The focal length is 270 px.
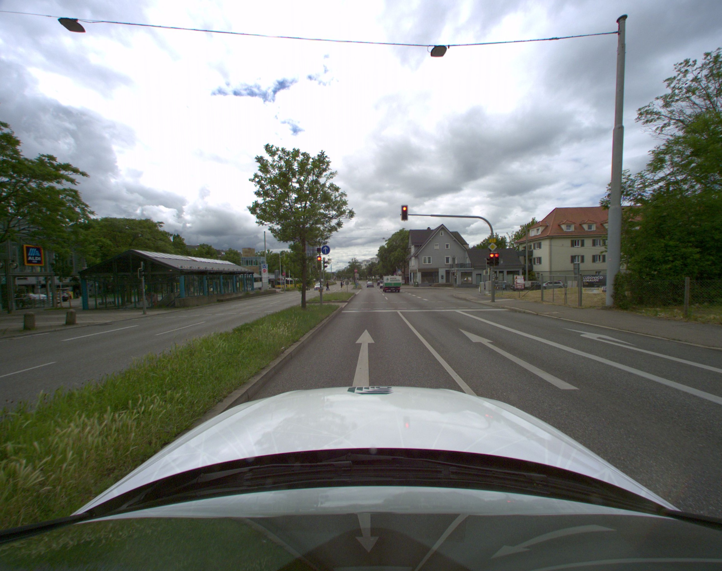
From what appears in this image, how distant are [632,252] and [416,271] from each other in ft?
143

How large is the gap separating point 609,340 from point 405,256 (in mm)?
61932

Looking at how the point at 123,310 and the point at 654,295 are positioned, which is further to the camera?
the point at 123,310

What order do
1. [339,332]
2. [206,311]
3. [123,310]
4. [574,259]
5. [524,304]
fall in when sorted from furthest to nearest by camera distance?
1. [574,259]
2. [123,310]
3. [206,311]
4. [524,304]
5. [339,332]

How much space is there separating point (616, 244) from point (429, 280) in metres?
42.5

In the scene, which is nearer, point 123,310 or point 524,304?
point 524,304

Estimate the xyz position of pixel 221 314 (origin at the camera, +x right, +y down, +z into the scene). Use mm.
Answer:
(-8074, 1706, 15138)

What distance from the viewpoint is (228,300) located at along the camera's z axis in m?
27.8

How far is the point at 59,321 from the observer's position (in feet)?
48.1

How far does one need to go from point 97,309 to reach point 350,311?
22.1 m

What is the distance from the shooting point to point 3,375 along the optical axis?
539cm

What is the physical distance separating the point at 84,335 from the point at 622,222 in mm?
21582

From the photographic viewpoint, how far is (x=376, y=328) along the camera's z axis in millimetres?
8877

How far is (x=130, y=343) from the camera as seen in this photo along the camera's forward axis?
26.4 ft

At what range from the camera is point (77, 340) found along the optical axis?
925 cm

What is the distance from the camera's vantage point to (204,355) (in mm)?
4620

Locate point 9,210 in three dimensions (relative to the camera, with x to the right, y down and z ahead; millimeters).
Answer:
(-22615, -4602, 17113)

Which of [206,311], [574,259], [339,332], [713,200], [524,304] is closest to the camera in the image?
[339,332]

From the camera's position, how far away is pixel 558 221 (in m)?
50.4

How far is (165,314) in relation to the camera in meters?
17.6

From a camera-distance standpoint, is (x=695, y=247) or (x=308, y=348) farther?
(x=695, y=247)

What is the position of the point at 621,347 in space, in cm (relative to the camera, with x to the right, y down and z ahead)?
(569, 139, 602)

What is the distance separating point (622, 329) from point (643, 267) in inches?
187
